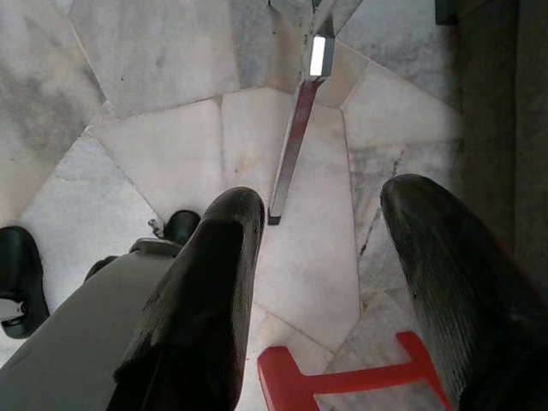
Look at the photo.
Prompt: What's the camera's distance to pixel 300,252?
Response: Its depth is about 65.7 centimetres.

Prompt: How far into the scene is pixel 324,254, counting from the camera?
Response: It's roughly 66.4 centimetres from the lens.

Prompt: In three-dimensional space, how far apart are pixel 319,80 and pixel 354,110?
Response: Looks like 35.8 centimetres.

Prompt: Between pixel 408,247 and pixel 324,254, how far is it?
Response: Straight line: 59.3 centimetres.

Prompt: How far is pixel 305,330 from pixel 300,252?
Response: It comes to 15.3 centimetres.

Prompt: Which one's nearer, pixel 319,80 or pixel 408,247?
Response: Pixel 408,247 is closer.

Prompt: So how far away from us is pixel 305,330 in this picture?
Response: Estimated at 66.5 centimetres.

